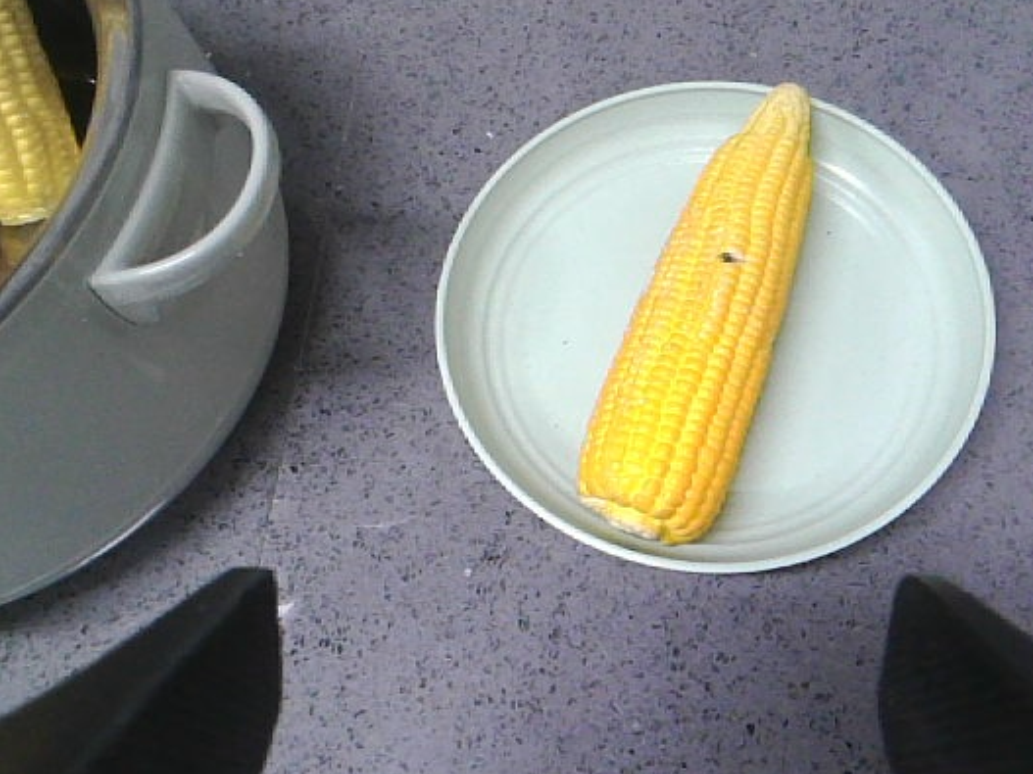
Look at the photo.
Prompt: how wide the corn at 681,390 is? No need to be exact. Answer in a sentence.
Response: The width of the corn at 681,390 is 0.05 m.

Prompt: What's the depth to the plate? No need to be exact. Answer in a sentence.
Response: The distance between the lens and the plate is 0.35 m.

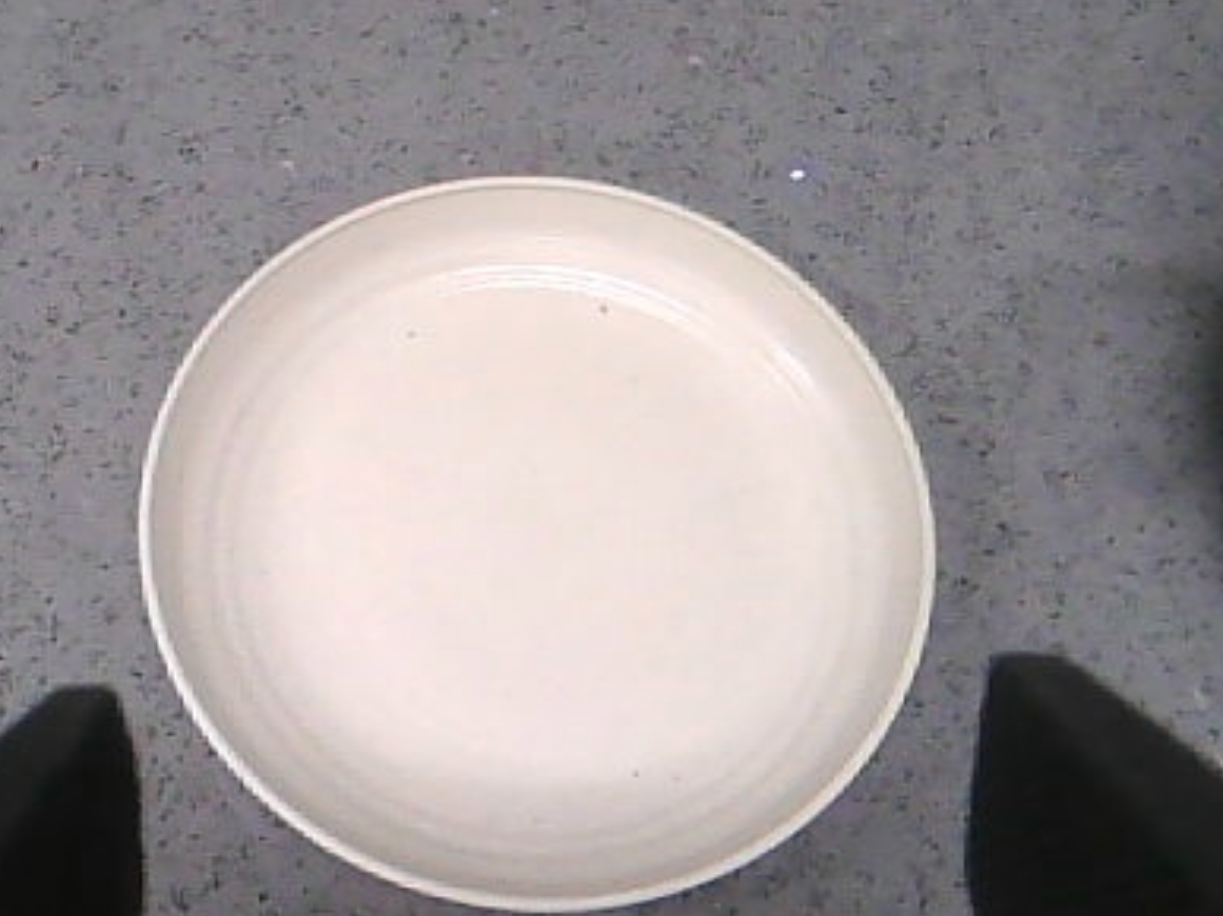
Prompt: how wide the white plate is? No need to be exact. Answer in a sentence.
Response: The width of the white plate is 0.19 m.

Prompt: What's the depth to the white plate? No need to be exact. Answer in a sentence.
Response: The distance between the lens and the white plate is 0.40 m.

